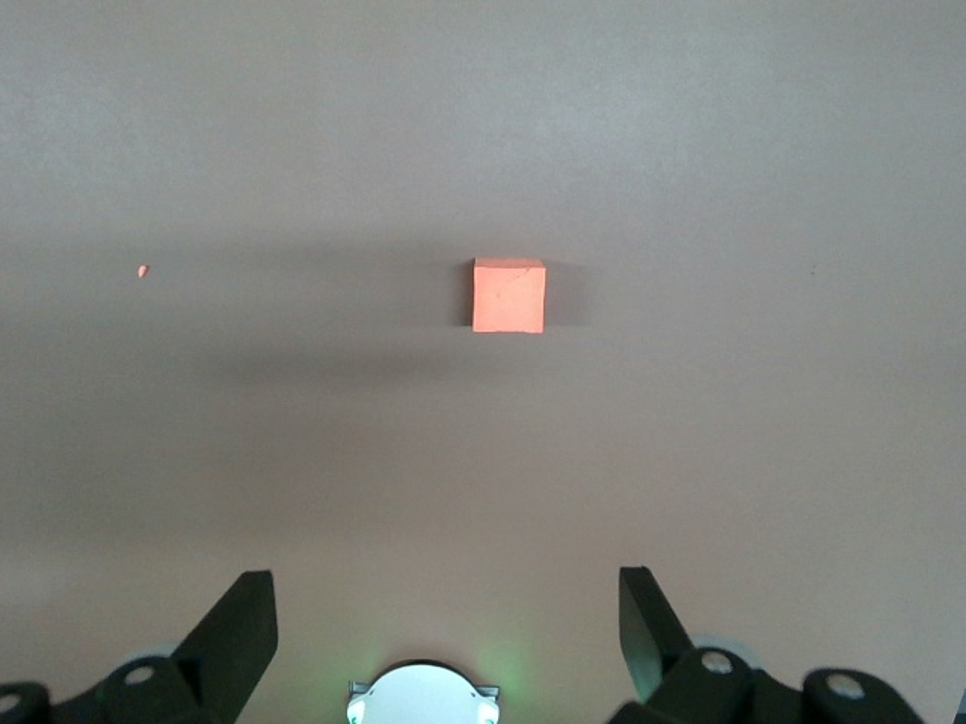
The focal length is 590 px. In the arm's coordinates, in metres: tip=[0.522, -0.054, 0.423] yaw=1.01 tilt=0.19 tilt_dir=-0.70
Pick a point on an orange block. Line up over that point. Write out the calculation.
Orange block: pixel (507, 294)
Where the gripper would land: (480, 304)
Error right in the image ~ 0.024 m
Error up in the image ~ 0.008 m
Image right, in the arm's axes = (cos(yaw), sin(yaw)) = (cos(1.01), sin(1.01)) = (0.532, 0.847)
Image up, in the arm's axes = (-sin(yaw), cos(yaw)) = (-0.847, 0.532)
Move = error right * image right + error up * image up = 0.024 * (0.532, 0.847) + 0.008 * (-0.847, 0.532) = (0.006, 0.025) m
New position = tip + move = (0.522, -0.054) + (0.006, 0.025) = (0.528, -0.029) m
Length of the move = sqrt(0.006**2 + 0.025**2) = 0.026 m
Lined up before moving (within 0.02 m)? 0.026 >= 0.02, so no
